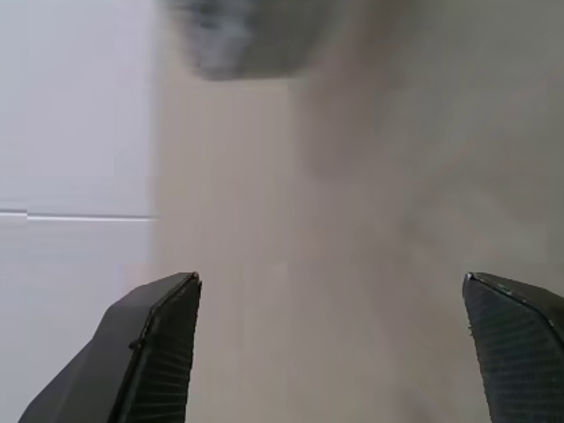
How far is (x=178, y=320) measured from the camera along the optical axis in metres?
0.084

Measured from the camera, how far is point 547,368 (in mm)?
72

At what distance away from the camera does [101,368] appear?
2.60 inches

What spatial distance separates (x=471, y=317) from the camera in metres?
0.096

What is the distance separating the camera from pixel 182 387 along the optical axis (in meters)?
0.085

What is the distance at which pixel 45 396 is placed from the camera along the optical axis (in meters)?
0.065

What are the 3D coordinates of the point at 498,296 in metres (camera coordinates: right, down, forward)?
(0.035, 0.014, 0.086)

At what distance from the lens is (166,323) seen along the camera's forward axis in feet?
0.253

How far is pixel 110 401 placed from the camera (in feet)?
0.200

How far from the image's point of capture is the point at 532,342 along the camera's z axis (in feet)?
0.250

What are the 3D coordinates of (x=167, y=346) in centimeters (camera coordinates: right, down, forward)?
(-1.7, 2.0, 7.7)

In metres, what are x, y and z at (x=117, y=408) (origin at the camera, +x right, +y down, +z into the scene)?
(-0.019, 0.023, 0.061)

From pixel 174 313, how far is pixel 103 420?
2.4 centimetres
